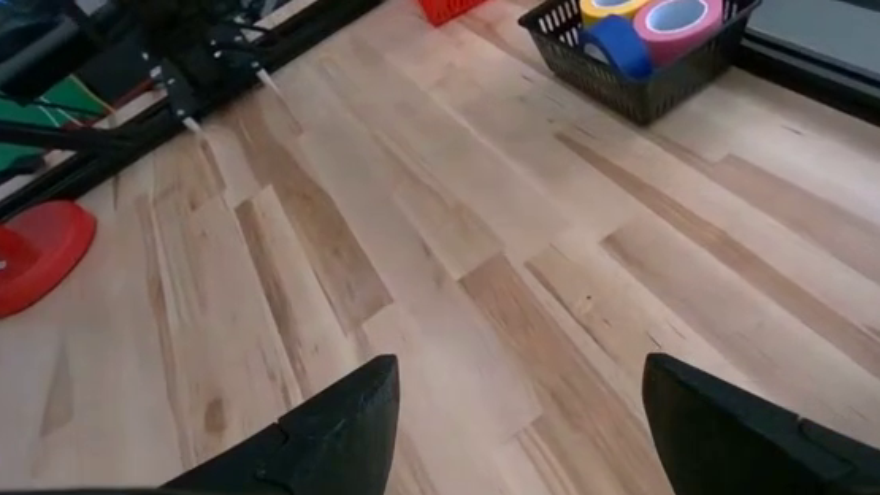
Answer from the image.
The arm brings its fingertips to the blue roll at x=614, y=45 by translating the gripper 8.4 centimetres to the right, 8.8 centimetres up and 30.4 centimetres forward.
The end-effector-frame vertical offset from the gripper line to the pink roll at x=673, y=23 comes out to 10.5 centimetres up.
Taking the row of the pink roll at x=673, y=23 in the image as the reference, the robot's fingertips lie below it.
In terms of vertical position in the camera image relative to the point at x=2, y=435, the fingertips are further up.
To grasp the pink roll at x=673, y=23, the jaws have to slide right.
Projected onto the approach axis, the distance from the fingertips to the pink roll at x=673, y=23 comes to 32.6 centimetres.
